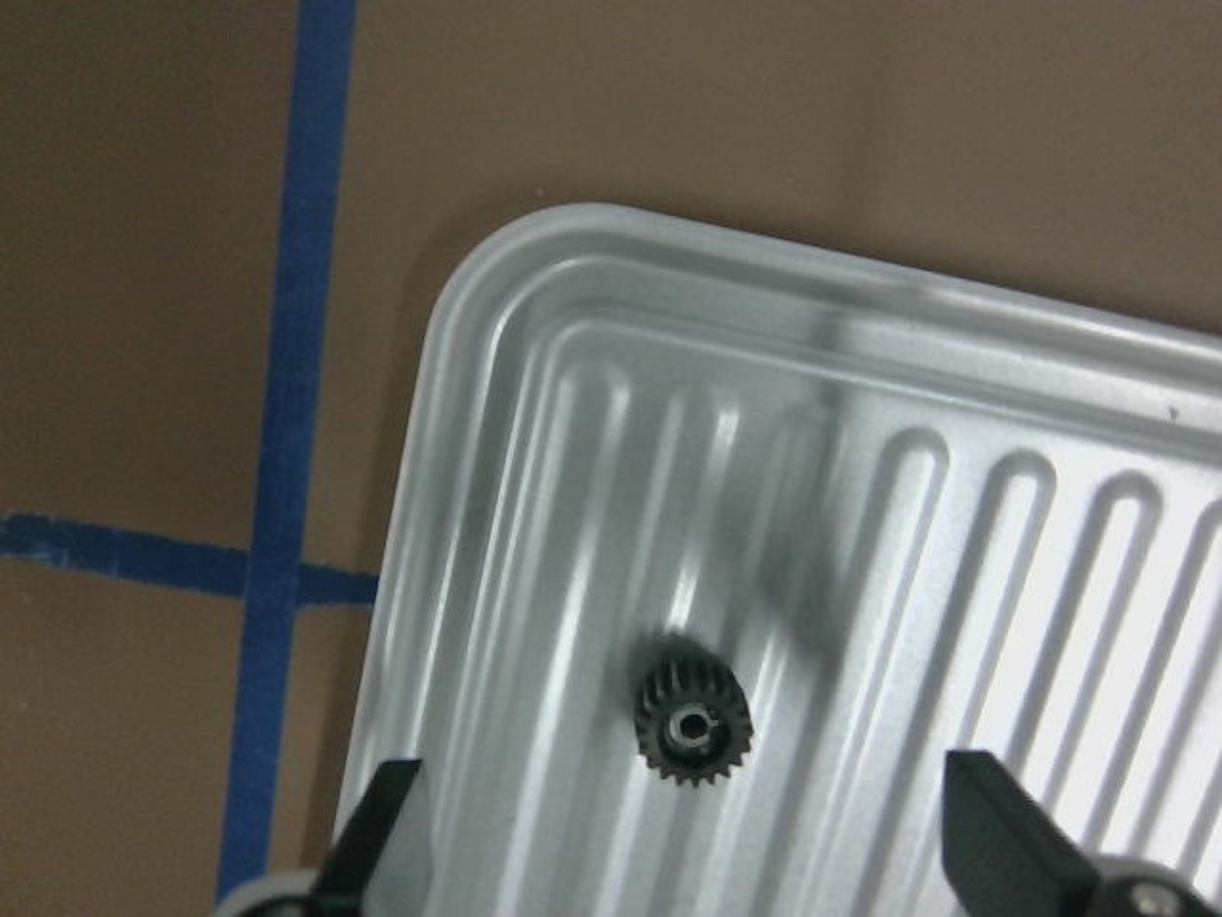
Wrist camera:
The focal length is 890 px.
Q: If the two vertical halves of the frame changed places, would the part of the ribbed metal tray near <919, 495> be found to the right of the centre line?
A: no
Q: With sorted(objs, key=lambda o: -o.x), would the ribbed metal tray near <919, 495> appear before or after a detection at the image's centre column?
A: before
